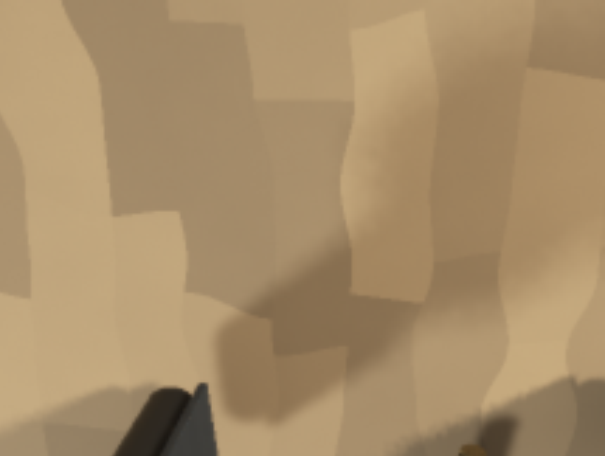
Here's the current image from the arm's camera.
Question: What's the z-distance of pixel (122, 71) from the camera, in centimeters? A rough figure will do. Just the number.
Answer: 16

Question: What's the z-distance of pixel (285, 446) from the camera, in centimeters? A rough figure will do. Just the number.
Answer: 18

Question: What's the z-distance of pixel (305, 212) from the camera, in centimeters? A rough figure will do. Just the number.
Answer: 17

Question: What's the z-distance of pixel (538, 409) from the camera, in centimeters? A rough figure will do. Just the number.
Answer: 17

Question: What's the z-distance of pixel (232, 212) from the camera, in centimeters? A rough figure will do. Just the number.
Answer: 17

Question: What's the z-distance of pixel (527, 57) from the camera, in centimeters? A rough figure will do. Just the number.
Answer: 15

